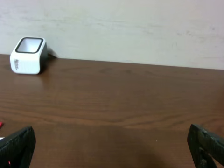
Estimate the real-world distance between the surface at (188, 62) and the pale wall at (110, 23). Tell me briefly. -> ~34.6 centimetres
Can you estimate how far the surface at (214, 66) is from the surface at (27, 90)? Tell me briefly. -> approx 68.5 centimetres
Compared with the surface at (188, 62), is the pale wall at (110, 23) farther from the camera? -> Nope
Find the distance between the surface at (42, 96) and the surface at (182, 52). Tell me briefly. -> About 51.8 centimetres, straight-line.
Find the depth of the surface at (27, 90). Answer in a sentence. -> Its depth is about 39.8 centimetres.
What distance separates the surface at (182, 52) from the camera? Tell me briefly. -> About 58.7 centimetres.
